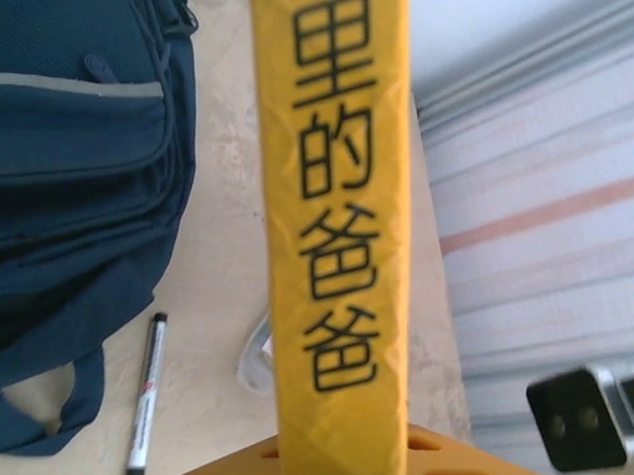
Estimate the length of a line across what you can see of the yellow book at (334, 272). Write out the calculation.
Real span ≈ 1.4 cm
Endpoints: (270, 273), (408, 271)
Apparent span = √((408 − 270)² + (273 − 271)²) = 138 px
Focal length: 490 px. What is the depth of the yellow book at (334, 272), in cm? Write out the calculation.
Distance from the camera = focal length × real span / apparent span = 490 × 1.4 / 138 = 5.0 cm
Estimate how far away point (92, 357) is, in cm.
27.2
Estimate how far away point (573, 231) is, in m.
0.708
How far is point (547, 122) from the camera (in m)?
0.758
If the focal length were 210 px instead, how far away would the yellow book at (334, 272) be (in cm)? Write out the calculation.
Distance from the camera = focal length × real span / apparent span = 210 × 1.4 / 138 = 2.1 cm
